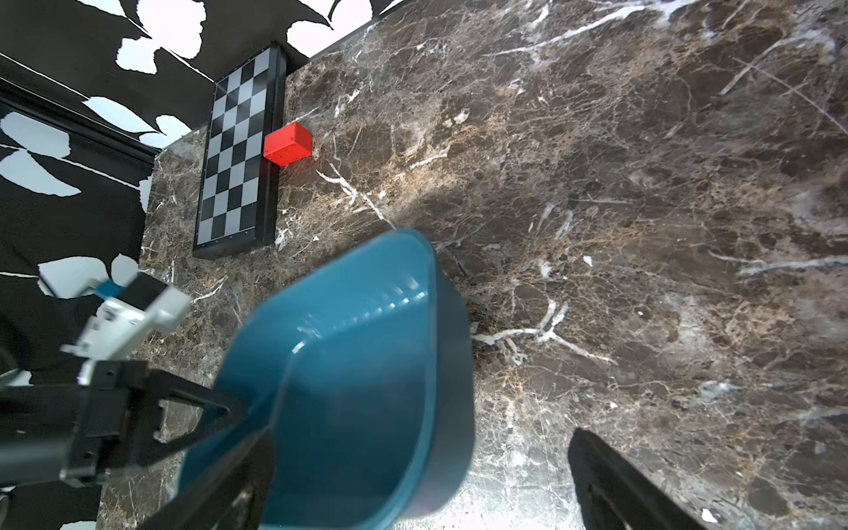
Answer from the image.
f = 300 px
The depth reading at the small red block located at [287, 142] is 37.4 centimeters.
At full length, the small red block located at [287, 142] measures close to 6.7 centimeters.
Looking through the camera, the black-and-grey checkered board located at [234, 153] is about 42.4 centimeters away.
